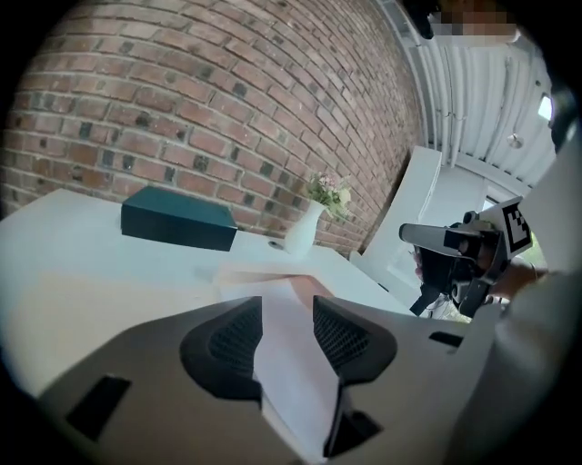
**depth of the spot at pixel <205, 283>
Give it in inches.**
Looks like 8.0 inches.

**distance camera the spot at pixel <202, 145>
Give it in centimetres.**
It's roughly 30.2 centimetres from the lens.

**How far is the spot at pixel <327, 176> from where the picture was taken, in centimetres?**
About 39.8 centimetres.

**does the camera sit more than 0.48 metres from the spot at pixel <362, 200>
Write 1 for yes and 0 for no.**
1

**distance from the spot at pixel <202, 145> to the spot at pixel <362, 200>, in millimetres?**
Looks like 954 millimetres.

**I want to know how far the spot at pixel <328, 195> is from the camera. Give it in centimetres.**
Looks like 40.9 centimetres.

